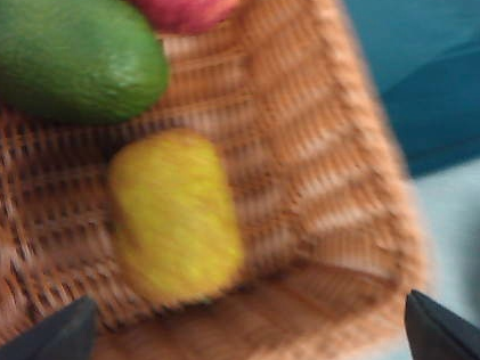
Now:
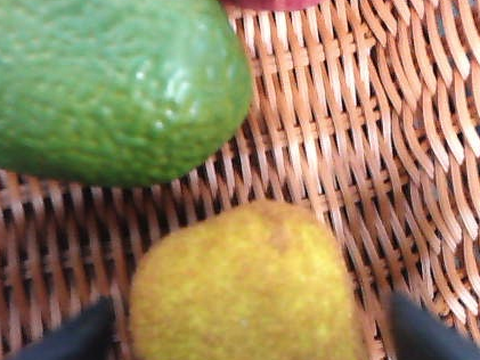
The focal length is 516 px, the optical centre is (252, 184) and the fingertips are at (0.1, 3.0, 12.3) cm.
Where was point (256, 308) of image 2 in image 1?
[174, 171]
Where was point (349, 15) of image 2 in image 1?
[225, 40]
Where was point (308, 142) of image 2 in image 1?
[203, 112]
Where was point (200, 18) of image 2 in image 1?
[141, 32]
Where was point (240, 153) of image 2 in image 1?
[163, 116]
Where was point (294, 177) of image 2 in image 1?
[196, 130]
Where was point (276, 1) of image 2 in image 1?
[180, 28]
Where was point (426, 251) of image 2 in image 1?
[274, 174]
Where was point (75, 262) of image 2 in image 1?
[66, 178]
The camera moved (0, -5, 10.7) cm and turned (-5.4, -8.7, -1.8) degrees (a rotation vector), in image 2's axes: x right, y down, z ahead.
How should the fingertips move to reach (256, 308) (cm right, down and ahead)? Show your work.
Match in image 1: (174, 171)
Lens distortion: small
With the camera's turn undone = (174, 171) rotated by (5.4, 8.7, 1.8) degrees = (254, 121)
Shift in y = 121 - 308 = -187 px
Pixels from centre = 121 - 184 = -63 px
Depth = (focal length * move down - pixels from centre * move ahead) / shift = (516 * (-5) - (-63) * 10.7) / (-187) = (-2580 - (-674.1)) / (-187) = -1905.9 / (-187) = 10.2 cm
Right of the camera = (x - centre x) * depth / focal length = (256 - 252) * 10.2 / 516 = 0.1 cm
Down from the camera = (y - centre y) * depth / focal length = (308 - 184) * 10.2 / 516 = 2.5 cm
From the fingertips = (right, down, depth) - fingertips = (0.1, 2.5, 10.2) - (0.1, 3.0, 12.3) = (0.0, -0.5, -2.1) cm
Would closing now pinch that exact spot? maybe
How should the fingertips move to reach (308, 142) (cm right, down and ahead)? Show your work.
Match in image 1: (203, 112)
Lens distortion: small
With the camera's turn undone = (203, 112) rotated by (5.4, 8.7, 1.8) degrees = (284, 61)
Shift in y = 61 - 142 = -81 px
Pixels from centre = 61 - 184 = -123 px
Depth = (focal length * move down - pixels from centre * move ahead) / shift = (516 * (-5) - (-123) * 10.7) / (-81) = (-2580 - (-1316.1)) / (-81) = -1263.9 / (-81) = 15.6 cm
Right of the camera = (x - centre x) * depth / focal length = (308 - 252) * 15.6 / 516 = 1.7 cm
Down from the camera = (y - centre y) * depth / focal length = (142 - 184) * 15.6 / 516 = -1.3 cm
From the fingertips = (right, down, depth) - fingertips = (1.7, -1.3, 15.6) - (0.1, 3.0, 12.3) = (1.6, -4.3, 3.3) cm
Would closing now pinch that exact spot? no
